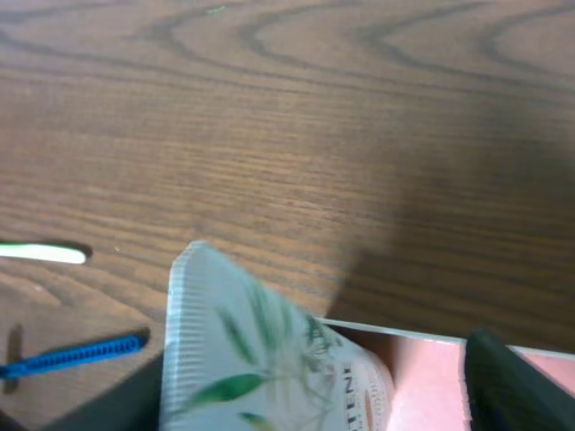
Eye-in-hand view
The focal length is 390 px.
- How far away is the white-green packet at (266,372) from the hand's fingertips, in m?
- 0.022 m
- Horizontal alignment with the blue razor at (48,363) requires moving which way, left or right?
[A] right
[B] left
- [B] left
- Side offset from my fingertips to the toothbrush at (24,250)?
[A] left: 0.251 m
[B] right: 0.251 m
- [A] left: 0.251 m
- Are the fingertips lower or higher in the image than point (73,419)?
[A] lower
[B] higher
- [B] higher
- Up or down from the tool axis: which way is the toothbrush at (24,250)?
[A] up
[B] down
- [B] down
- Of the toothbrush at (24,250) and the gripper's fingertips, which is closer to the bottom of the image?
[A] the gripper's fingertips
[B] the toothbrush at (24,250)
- [A] the gripper's fingertips
